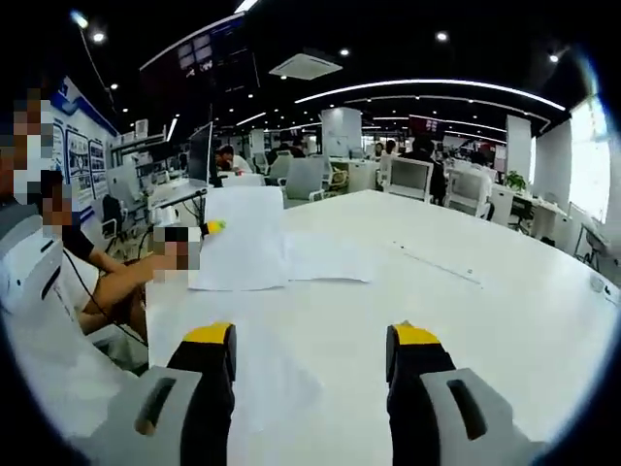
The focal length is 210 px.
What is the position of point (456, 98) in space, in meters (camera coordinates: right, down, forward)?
(3.508, -3.304, 3.119)

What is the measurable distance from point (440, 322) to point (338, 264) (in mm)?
253

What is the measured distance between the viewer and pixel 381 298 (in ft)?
1.11

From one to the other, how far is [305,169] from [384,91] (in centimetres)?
430.9

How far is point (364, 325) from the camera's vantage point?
0.28 meters

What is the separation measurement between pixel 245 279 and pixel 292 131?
5365 millimetres

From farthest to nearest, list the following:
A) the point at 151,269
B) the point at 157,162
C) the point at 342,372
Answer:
the point at 157,162
the point at 151,269
the point at 342,372

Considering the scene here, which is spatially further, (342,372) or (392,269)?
(392,269)

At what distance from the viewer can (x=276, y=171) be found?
3115 mm

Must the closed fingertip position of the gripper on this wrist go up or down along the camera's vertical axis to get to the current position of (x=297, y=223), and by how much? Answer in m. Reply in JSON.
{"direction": "up", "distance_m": 0.095}

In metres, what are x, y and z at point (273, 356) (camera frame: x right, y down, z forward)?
(-0.051, 0.164, 0.238)

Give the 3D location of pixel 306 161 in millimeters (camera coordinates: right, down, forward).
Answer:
(-54, -838, 2211)

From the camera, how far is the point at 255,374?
210 millimetres

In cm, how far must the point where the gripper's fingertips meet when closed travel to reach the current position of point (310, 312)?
20.5

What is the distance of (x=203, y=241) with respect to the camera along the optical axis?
0.44 meters

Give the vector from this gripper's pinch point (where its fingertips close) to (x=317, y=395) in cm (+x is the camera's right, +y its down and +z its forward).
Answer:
(-0.3, 13.1, 5.7)

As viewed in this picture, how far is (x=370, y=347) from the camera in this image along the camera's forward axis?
24.7cm

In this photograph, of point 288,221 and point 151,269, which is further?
point 288,221

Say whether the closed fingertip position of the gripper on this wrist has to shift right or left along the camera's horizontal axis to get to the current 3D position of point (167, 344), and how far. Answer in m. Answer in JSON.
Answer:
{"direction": "left", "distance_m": 0.239}

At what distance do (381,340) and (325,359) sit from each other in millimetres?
87

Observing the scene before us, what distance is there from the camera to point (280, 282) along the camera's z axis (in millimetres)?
398

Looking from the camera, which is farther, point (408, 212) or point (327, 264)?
point (408, 212)

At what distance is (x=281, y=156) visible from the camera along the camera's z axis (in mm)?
3121

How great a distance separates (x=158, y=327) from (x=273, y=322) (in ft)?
0.70

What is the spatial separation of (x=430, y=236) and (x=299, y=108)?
19.601 ft

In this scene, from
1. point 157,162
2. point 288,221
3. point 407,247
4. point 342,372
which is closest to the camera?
point 342,372

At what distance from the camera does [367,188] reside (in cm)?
371.4
